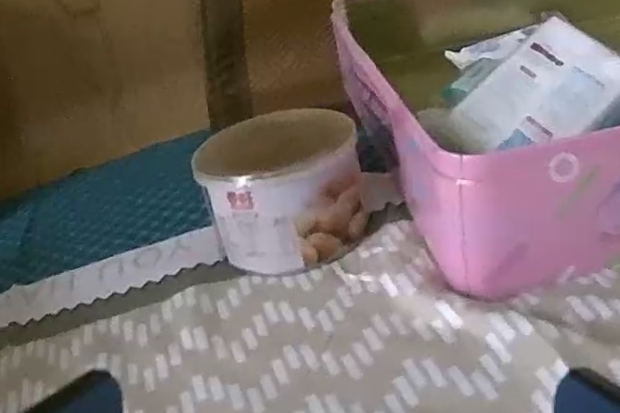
[request] Within the frame, could more equal-width items be lined up side by side to the right of the pink box at pixel (x=514, y=220) than to its left? Format: JSON
[reply] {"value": "no"}
[request] Of right or left, which half of the picture contains the part of the pink box at pixel (x=514, y=220)? Format: JSON
[reply] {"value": "right"}
